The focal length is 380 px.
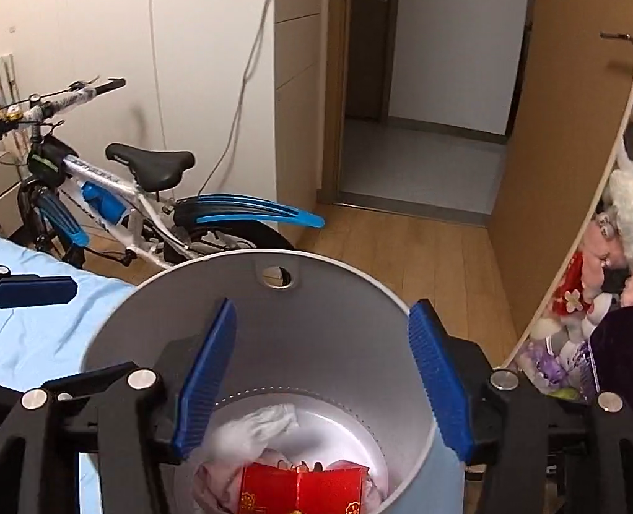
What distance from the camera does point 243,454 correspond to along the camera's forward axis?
352 mm

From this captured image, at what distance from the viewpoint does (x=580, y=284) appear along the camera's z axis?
1.910ft

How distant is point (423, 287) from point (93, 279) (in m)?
1.121

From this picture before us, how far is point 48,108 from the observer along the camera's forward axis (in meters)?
0.756

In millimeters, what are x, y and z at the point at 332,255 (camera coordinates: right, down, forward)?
(66, -5, 1538)

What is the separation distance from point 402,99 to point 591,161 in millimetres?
2025

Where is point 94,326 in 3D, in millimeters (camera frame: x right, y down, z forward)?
(-378, 130, 568)

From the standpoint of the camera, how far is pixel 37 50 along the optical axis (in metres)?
1.023

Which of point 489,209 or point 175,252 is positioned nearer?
point 175,252

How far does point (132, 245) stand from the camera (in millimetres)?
1074

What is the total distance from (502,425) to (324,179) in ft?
5.773

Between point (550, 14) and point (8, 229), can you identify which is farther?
point (8, 229)

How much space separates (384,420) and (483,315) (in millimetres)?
1064

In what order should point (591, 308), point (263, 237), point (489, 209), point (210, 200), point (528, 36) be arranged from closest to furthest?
1. point (591, 308)
2. point (210, 200)
3. point (263, 237)
4. point (489, 209)
5. point (528, 36)

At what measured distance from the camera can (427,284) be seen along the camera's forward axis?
55.68 inches

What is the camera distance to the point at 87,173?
901 millimetres

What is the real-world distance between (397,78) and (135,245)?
219.1cm

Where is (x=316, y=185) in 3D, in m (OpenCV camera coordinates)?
(0.001, -0.336, 1.764)

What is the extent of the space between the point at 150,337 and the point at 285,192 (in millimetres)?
1028

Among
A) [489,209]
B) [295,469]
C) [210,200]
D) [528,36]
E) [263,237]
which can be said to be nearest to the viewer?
[295,469]

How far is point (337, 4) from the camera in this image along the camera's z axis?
1248 mm

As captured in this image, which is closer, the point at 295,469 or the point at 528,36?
the point at 295,469

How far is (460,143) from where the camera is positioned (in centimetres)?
251.5
